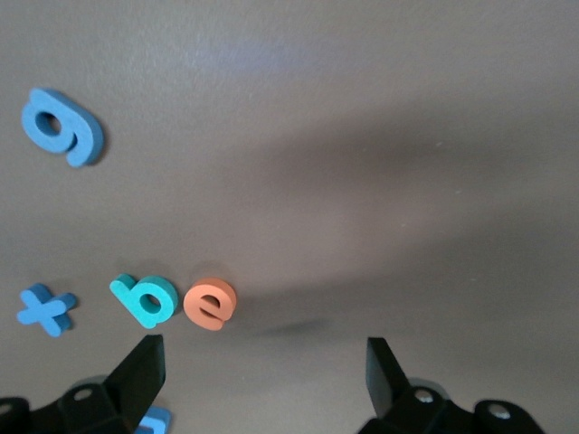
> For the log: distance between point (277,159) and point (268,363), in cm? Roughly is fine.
Around 11 cm
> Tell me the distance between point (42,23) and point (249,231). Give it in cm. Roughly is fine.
Around 13 cm
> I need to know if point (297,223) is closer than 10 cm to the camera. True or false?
False
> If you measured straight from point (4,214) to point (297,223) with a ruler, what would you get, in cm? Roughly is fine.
Around 15 cm
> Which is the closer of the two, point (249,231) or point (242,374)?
Point (249,231)
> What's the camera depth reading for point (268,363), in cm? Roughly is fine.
Around 20 cm
